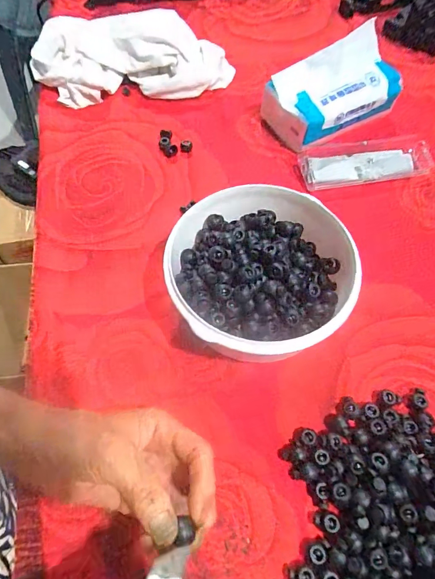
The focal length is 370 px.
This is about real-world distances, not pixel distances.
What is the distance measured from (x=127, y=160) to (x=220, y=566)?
43.0 cm

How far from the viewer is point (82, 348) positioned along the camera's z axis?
0.354 metres

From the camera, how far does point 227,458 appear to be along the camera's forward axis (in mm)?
312

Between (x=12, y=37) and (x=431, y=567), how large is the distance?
4.108ft

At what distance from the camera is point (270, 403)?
0.333m

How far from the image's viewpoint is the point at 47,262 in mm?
399

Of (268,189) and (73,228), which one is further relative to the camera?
(73,228)

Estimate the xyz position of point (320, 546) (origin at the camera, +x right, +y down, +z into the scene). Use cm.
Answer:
(7.6, 18.9, 27.5)

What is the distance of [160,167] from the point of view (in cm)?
46.6

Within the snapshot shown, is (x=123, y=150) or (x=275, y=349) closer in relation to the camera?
(x=275, y=349)

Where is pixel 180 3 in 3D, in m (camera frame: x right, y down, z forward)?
(-0.062, -0.479, 0.628)

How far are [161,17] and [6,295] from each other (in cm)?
57.4

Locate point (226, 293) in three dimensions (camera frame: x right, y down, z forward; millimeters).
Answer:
(8, 4, 315)

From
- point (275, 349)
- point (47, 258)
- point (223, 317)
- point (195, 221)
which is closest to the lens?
point (275, 349)

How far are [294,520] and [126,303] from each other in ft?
0.791

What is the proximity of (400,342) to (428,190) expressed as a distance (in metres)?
0.201

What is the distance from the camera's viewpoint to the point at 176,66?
491mm

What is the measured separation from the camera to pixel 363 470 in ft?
0.931

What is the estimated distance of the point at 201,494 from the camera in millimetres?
227

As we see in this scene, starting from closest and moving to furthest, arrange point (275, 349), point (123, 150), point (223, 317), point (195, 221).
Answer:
point (275, 349) < point (223, 317) < point (195, 221) < point (123, 150)

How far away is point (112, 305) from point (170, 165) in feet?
0.651

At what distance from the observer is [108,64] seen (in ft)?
1.671

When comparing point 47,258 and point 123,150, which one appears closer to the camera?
point 47,258
